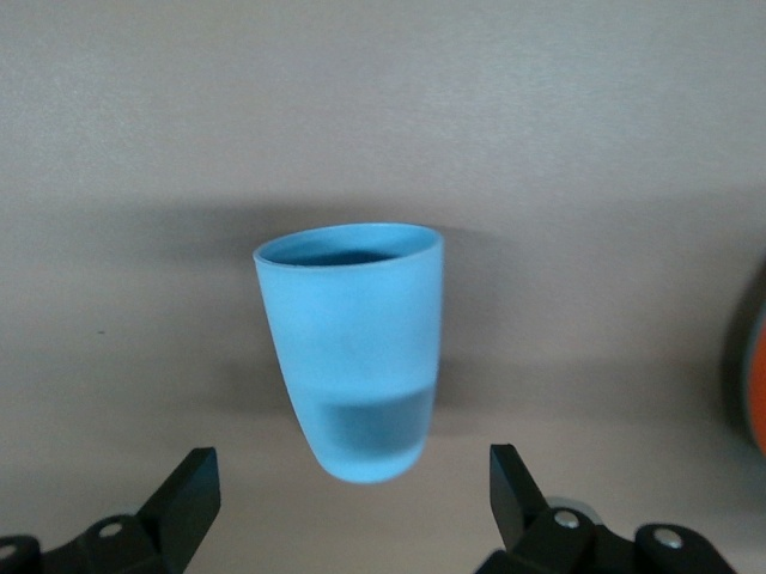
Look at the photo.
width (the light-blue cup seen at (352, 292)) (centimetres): 7.0
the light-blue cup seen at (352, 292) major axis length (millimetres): 119
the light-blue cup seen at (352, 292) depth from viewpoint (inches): 6.7
